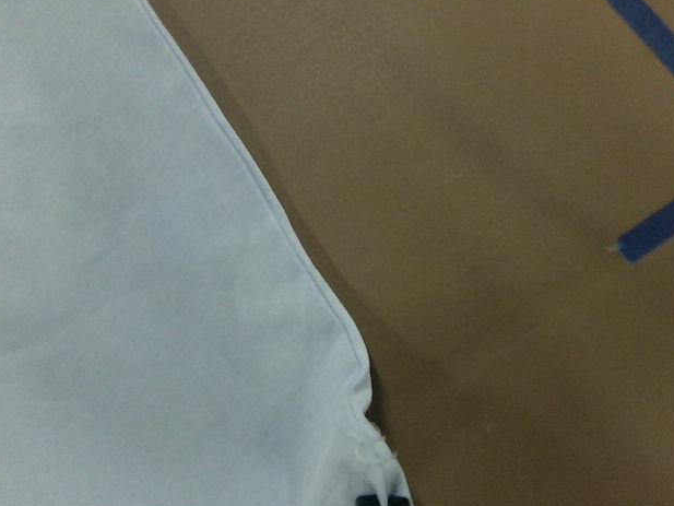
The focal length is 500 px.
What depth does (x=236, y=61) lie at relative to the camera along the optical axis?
0.698ft

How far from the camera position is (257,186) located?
203 mm

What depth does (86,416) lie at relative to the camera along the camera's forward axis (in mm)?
203

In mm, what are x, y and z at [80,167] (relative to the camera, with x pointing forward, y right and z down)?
(218, -111, -37)

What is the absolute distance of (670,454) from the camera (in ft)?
0.547

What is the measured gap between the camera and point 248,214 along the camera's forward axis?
0.202 meters

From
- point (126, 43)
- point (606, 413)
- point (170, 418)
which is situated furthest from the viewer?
point (126, 43)

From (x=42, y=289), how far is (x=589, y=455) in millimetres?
221

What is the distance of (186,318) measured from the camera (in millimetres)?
201

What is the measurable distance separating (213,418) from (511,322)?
11.7 cm

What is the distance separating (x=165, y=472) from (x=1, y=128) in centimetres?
16.8

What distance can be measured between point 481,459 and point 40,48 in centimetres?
25.4

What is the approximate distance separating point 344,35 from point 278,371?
137mm

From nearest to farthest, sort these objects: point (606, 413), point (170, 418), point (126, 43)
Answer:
point (606, 413), point (170, 418), point (126, 43)

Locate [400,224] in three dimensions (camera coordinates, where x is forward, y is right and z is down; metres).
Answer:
(0.192, 0.024, -0.011)

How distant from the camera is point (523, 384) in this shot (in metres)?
0.177

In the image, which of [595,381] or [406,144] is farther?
[406,144]

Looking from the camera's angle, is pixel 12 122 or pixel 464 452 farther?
pixel 12 122

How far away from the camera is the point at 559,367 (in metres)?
0.176

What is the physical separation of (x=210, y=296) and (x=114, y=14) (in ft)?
0.446

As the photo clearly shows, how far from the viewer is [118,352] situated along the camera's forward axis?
0.669 ft

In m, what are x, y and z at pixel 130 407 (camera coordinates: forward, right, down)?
(0.200, -0.082, 0.061)

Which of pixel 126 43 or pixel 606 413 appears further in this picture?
pixel 126 43
